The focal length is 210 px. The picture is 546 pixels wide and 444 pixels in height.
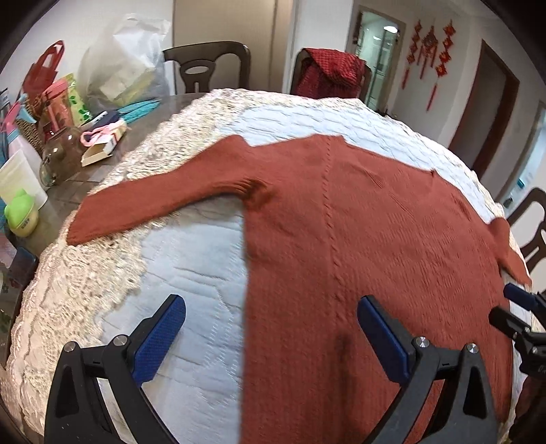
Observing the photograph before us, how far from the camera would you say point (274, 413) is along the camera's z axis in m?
0.08

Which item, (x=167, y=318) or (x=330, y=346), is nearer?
(x=167, y=318)

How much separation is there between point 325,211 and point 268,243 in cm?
6.2

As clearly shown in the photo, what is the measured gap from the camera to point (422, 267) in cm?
15.1

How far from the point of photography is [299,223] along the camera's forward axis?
165 millimetres

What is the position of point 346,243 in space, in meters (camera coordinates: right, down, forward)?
(0.060, 0.006, 0.157)

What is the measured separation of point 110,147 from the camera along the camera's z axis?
25.9 cm

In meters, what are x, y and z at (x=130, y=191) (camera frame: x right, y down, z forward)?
(-0.145, -0.046, 0.181)

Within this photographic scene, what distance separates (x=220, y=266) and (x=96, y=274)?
112mm

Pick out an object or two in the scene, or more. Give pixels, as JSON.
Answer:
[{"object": "green lidded tub", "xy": [20, 213]}, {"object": "white plastic bag", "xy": [126, 65]}, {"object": "glass jar", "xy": [61, 157]}]

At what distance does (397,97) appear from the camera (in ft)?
7.42

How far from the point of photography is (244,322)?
123 millimetres

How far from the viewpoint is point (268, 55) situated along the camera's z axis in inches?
28.84

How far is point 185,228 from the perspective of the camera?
165 mm

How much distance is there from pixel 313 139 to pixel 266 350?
0.855 feet

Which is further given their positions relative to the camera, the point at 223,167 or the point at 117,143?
the point at 117,143

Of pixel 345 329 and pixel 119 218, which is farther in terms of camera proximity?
pixel 119 218
